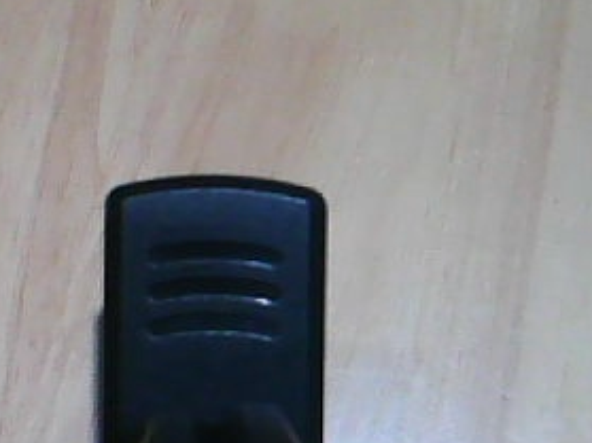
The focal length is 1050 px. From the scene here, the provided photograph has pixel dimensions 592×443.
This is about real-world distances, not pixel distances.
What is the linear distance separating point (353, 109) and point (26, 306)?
9.1 cm

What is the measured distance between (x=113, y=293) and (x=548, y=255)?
128 millimetres

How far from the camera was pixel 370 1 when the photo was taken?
10.54 inches

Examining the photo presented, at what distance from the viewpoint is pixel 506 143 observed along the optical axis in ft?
0.834

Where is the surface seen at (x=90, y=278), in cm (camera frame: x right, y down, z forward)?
(-4.7, 1.3, 23.8)

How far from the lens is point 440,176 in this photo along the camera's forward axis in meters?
0.251

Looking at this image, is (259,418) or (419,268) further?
(419,268)

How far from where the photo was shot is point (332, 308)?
24.0 centimetres

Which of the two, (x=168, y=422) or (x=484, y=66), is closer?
(x=168, y=422)

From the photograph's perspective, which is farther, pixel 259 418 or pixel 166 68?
pixel 166 68

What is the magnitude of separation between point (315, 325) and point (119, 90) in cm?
12.5

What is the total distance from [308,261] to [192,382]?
0.077ft

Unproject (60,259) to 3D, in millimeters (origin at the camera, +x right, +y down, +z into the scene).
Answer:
(-54, 9, 239)

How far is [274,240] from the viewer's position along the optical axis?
14.6cm

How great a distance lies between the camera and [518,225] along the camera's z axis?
24.7 cm

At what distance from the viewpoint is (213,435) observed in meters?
0.108

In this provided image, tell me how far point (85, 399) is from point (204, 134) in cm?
7.0

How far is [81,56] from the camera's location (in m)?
0.257

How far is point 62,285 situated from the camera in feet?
0.779

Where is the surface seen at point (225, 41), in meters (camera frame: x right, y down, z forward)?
(-0.018, -0.045, 0.263)

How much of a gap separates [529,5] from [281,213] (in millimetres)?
145
